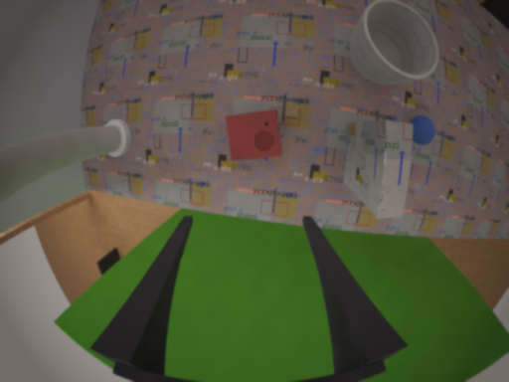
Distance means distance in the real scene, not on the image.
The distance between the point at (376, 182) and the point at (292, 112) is 6.3 in.
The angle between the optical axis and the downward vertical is 20 degrees.
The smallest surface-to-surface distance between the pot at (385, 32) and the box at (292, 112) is 5.1 in.
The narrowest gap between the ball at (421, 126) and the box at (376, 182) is 3.4 in.
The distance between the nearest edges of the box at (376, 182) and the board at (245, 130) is 4.7 in.
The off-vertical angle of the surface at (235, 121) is 90 degrees.
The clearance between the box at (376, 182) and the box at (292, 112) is 3.6 in.
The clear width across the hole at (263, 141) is 1.4 in.
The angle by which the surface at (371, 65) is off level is 87 degrees.
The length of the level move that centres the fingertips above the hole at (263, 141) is 1.7 in.
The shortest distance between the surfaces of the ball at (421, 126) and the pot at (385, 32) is 2.7 in.
